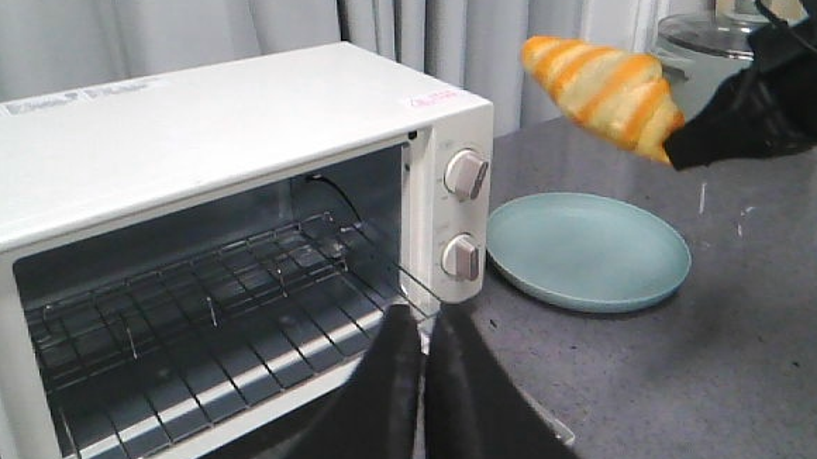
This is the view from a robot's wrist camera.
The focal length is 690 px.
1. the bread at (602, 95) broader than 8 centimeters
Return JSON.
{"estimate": false}
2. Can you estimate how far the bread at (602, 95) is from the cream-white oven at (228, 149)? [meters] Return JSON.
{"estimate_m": 0.245}
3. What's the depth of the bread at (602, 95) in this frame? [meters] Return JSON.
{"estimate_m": 0.465}
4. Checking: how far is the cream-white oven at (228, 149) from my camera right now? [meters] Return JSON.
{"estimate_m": 0.429}
